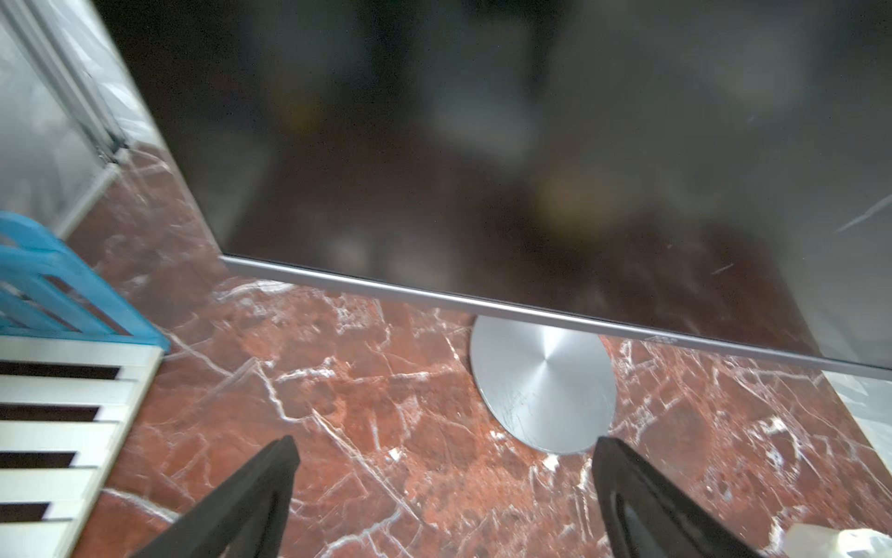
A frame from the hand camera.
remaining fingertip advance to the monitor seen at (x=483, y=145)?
5 cm

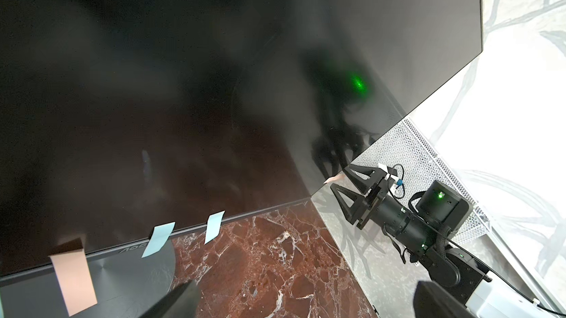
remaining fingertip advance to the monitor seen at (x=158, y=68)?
5 cm

